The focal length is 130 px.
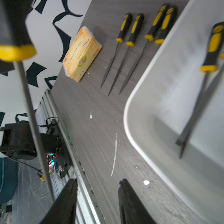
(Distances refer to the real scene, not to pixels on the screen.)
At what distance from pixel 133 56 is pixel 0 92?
569mm

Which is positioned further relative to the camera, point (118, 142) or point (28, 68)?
point (28, 68)

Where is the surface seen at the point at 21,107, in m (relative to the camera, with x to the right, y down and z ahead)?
(-0.446, -0.022, 0.576)

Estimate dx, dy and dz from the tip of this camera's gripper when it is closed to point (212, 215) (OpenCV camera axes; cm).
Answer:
(8.8, 2.5, 1.3)

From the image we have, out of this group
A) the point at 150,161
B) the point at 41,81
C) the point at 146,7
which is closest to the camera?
the point at 150,161

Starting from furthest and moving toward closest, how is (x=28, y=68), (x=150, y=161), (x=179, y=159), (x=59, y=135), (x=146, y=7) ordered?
(x=28, y=68) > (x=59, y=135) > (x=146, y=7) > (x=179, y=159) > (x=150, y=161)

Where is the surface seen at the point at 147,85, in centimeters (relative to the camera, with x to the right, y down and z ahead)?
(4.7, -3.3, 17.8)

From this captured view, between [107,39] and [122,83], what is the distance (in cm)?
15.4

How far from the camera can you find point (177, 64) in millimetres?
187

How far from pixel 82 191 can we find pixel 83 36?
1.282 feet

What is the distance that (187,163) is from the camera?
0.171 m

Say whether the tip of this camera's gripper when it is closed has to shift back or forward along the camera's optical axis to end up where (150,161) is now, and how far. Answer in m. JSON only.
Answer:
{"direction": "forward", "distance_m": 0.049}

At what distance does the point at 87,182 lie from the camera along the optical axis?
299mm

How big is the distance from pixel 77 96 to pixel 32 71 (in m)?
0.299

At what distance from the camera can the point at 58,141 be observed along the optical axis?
1.262 ft

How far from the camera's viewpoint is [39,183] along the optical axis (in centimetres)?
43.1

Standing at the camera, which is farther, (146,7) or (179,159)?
(146,7)

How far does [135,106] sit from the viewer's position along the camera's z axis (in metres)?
0.184

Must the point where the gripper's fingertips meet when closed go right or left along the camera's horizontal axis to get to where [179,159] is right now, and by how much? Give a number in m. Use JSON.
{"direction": "right", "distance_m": 0.098}

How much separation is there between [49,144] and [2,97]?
36.2 centimetres

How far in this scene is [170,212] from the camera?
0.582ft

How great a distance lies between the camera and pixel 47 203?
1.197ft

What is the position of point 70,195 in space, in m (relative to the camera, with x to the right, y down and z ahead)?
(-0.027, 0.049, 0.076)

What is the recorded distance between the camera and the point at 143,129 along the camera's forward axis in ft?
0.634

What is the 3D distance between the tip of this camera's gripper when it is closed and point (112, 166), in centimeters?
16.8

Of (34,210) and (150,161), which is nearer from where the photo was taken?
(150,161)

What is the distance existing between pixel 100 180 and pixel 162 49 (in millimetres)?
250
